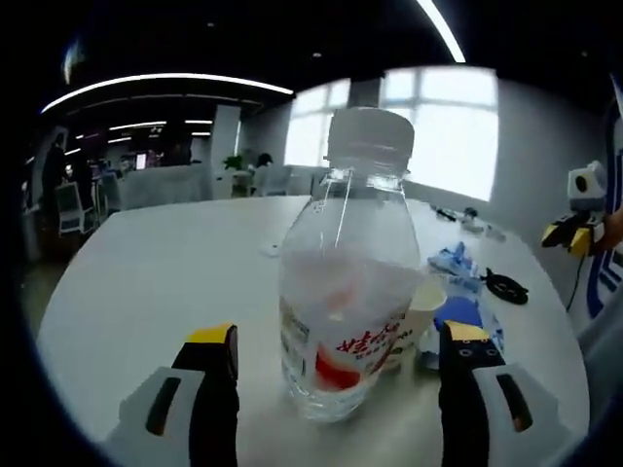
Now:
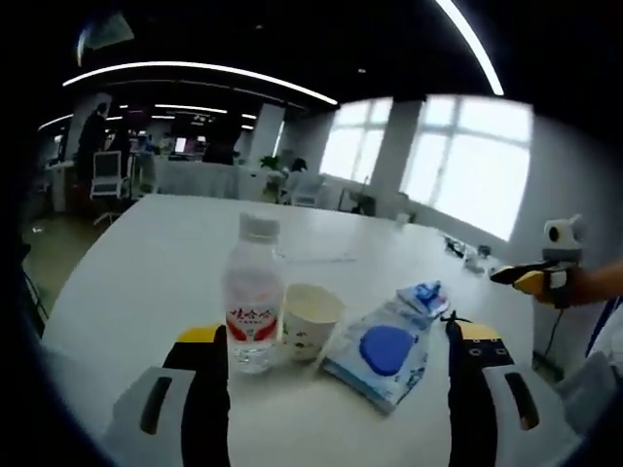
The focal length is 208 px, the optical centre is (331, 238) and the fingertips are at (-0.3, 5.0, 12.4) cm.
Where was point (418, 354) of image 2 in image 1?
[487, 317]
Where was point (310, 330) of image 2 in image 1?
[417, 324]
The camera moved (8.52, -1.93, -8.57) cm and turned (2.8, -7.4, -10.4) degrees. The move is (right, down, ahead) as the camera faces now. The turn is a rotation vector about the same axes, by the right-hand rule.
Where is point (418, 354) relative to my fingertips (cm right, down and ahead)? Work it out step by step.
Same point in image 1: (487, 317)
Lens distortion: too large to triangulate
Depth by eye ≈ 26.5 cm
Right of the camera ≈ 13.4 cm
Down from the camera ≈ 18.0 cm
Offset = (right, down, depth) - fingertips = (13.4, 18.0, 26.5) - (-0.3, 5.0, 12.4) = (13.7, 13.0, 14.1) cm
Would the fingertips close on that exact spot? no
